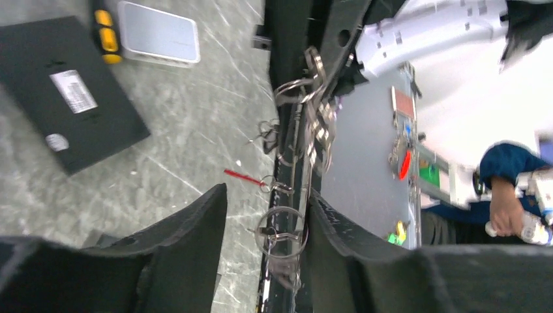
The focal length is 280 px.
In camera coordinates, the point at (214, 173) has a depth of 43.2 cm.
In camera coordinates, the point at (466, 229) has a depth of 102.9 cm.
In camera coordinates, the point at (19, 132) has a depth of 29.2 cm.
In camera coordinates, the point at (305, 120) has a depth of 18.2 cm.
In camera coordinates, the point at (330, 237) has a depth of 8.2 cm.
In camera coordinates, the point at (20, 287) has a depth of 3.4 cm.
